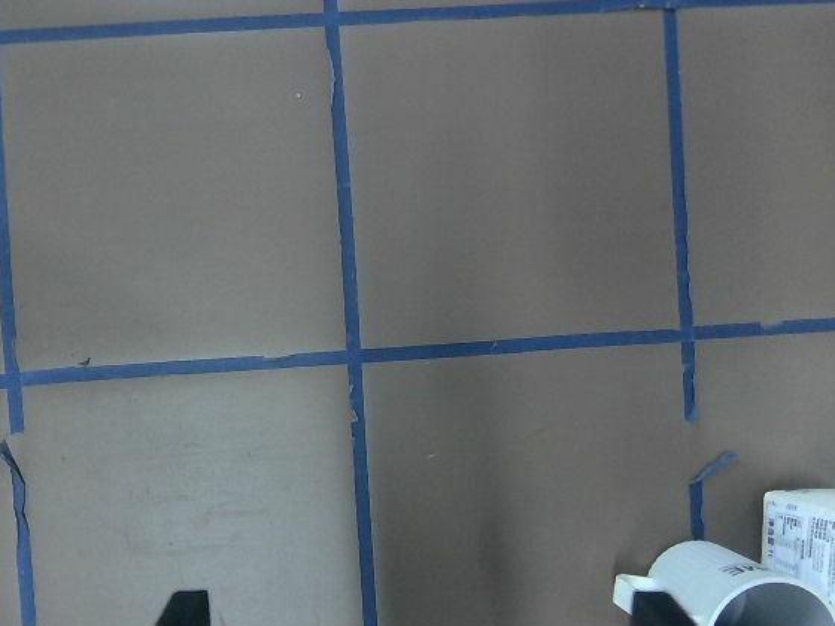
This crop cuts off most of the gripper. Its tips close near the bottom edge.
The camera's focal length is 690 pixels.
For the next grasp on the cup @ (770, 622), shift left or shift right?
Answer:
right
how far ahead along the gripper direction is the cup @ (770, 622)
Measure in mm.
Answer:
around 287 millimeters
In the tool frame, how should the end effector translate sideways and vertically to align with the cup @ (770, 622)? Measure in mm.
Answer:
right by 258 millimeters, then down by 151 millimeters
